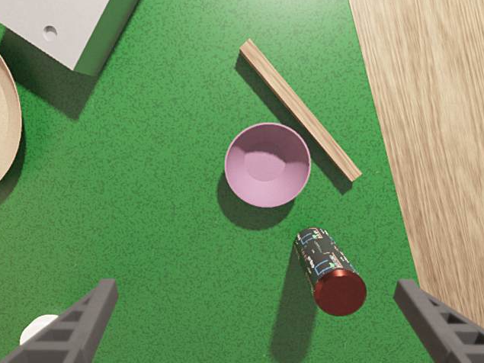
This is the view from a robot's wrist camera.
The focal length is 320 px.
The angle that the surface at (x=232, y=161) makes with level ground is 60 degrees.
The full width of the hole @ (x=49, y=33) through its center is 1.7 centimetres.
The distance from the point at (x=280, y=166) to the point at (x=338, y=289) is 17.3 centimetres.
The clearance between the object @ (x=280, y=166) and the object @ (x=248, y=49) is 2.0 centimetres.
